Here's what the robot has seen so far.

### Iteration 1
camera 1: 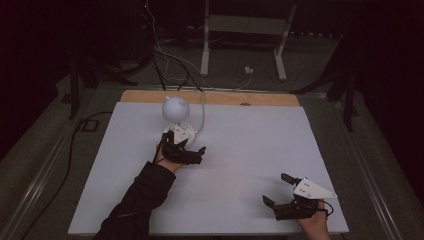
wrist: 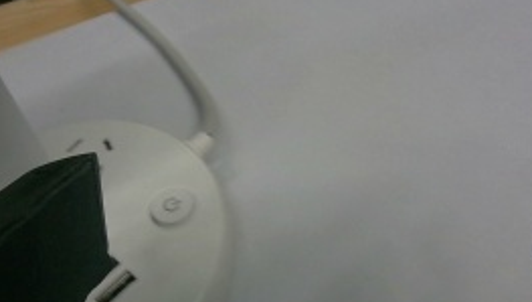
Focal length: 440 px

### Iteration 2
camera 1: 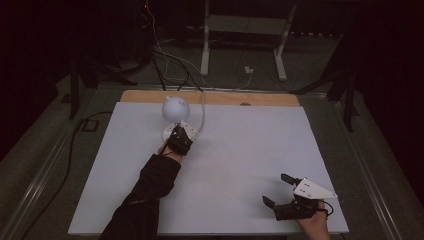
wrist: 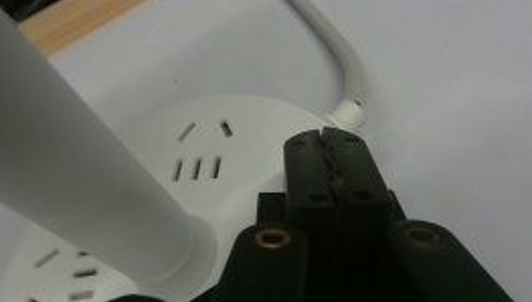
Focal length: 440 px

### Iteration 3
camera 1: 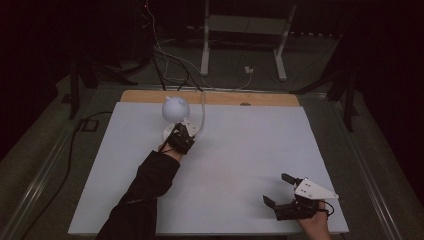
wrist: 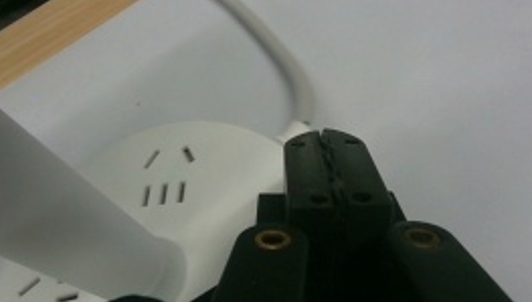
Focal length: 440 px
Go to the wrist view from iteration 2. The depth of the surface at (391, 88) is 16.6 cm.
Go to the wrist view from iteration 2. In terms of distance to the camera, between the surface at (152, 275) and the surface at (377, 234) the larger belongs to the surface at (152, 275).
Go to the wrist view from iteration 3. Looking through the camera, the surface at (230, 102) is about 20.0 cm away.
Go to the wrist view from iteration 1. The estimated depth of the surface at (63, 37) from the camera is 28.5 cm.
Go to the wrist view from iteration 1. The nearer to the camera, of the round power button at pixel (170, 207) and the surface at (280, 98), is the round power button at pixel (170, 207).
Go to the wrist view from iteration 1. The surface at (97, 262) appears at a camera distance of 8.6 cm.
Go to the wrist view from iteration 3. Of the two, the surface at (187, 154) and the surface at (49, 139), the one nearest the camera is the surface at (187, 154).
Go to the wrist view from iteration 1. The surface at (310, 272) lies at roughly 17.4 cm from the camera.
